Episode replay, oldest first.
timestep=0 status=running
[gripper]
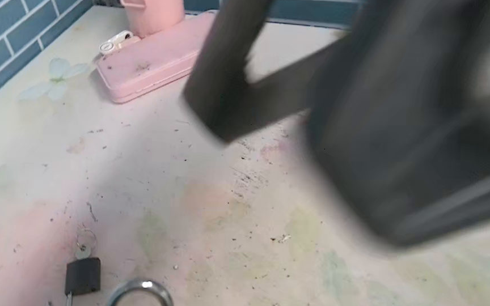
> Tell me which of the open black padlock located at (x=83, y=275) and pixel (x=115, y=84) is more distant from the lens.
Ranking the open black padlock located at (x=83, y=275) and pixel (x=115, y=84) by depth, the farther comes out as pixel (x=115, y=84).
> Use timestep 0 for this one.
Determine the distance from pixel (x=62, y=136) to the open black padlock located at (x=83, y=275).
The real-world distance between pixel (x=62, y=136) and the open black padlock located at (x=83, y=275) is approximately 20.7 centimeters.
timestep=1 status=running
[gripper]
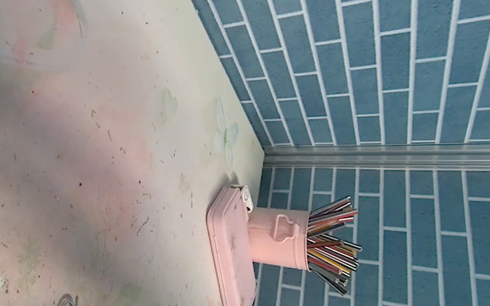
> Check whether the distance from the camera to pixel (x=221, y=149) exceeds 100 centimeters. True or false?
false
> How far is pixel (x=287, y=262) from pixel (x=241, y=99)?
Pixel (x=287, y=262) and pixel (x=241, y=99) are 29.3 centimeters apart.
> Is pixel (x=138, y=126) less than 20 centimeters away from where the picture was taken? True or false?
false
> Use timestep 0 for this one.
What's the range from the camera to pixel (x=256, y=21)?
Relative to the camera, pixel (x=256, y=21) sits at a depth of 8.6 centimeters.
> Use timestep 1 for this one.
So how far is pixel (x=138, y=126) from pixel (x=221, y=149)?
From pixel (x=138, y=126) to pixel (x=221, y=149) it is 23.8 centimeters.
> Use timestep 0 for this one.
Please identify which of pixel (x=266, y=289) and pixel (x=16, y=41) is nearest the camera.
Depth-wise, of pixel (x=266, y=289) and pixel (x=16, y=41), the nearer is pixel (x=266, y=289).
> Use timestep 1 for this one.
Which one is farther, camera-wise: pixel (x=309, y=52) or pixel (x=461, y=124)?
Between pixel (x=461, y=124) and pixel (x=309, y=52), the one that lies farther from the camera is pixel (x=461, y=124).
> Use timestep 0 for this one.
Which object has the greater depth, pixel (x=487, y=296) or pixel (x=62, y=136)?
Between pixel (x=487, y=296) and pixel (x=62, y=136), the object deeper in the scene is pixel (x=62, y=136).
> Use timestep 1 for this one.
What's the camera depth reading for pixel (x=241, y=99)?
Pixel (x=241, y=99) sits 77.1 centimeters from the camera.
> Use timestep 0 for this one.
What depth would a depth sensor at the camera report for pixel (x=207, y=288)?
The camera sees pixel (x=207, y=288) at a depth of 33.1 centimeters.
